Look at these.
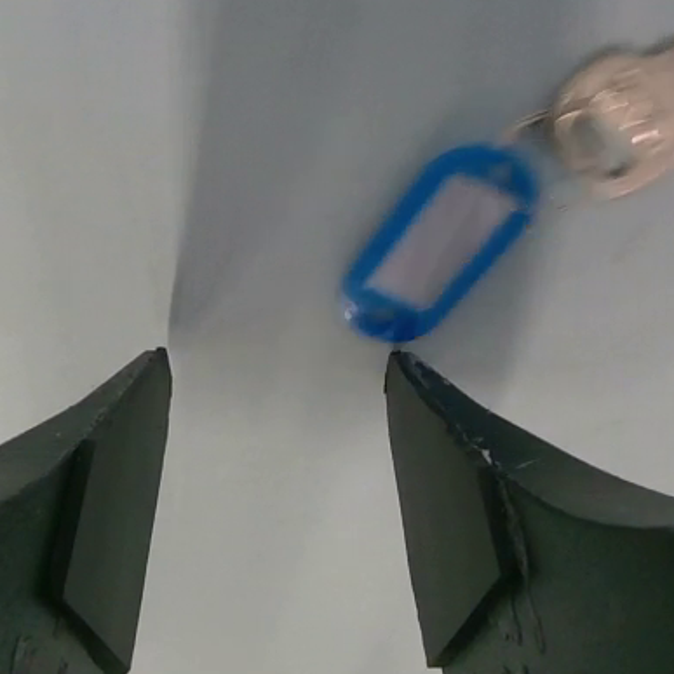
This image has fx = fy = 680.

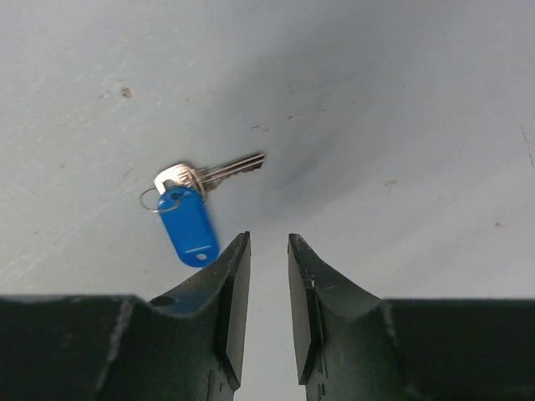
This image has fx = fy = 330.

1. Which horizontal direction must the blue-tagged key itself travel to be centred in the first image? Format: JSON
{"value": "left"}
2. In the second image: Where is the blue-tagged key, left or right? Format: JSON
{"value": "left"}
